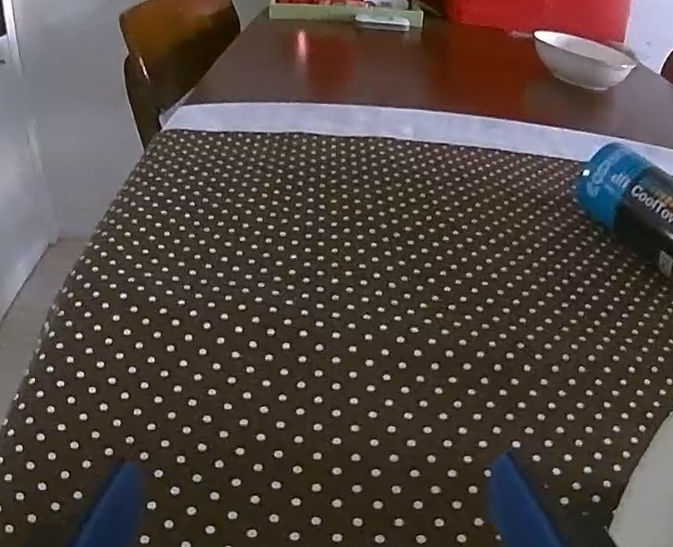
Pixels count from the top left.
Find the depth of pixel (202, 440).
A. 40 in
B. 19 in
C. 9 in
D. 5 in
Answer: C. 9 in
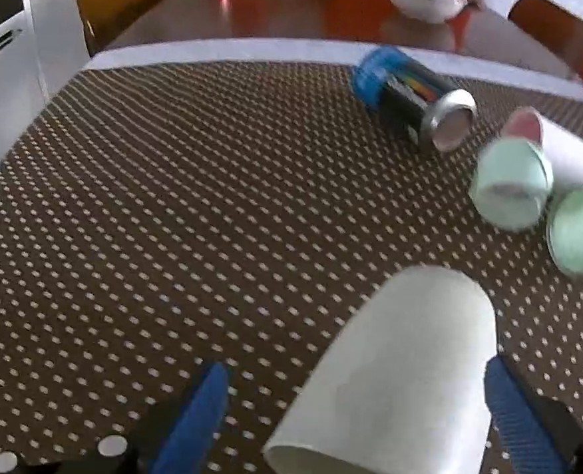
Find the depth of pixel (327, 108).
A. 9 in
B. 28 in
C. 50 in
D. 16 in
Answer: D. 16 in
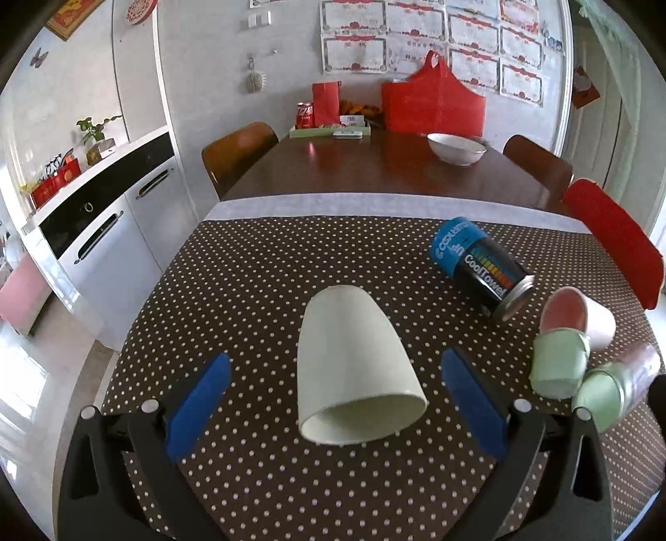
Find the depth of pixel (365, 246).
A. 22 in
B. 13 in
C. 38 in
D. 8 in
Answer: B. 13 in
